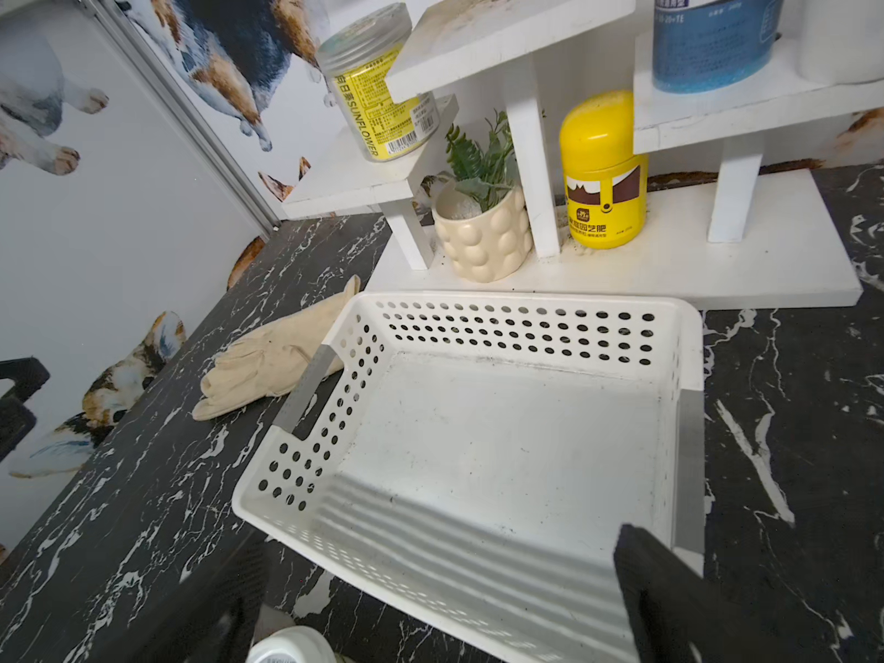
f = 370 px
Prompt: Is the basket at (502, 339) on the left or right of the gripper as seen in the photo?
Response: Right, no doubt.

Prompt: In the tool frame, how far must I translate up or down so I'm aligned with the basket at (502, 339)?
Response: It's 2.7 in down.

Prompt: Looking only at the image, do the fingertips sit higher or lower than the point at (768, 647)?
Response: The fingertips are higher in the image.

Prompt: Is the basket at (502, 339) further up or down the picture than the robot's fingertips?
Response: The basket at (502, 339) is further up in the picture.

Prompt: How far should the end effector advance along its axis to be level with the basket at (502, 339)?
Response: Close to 9.7 in.

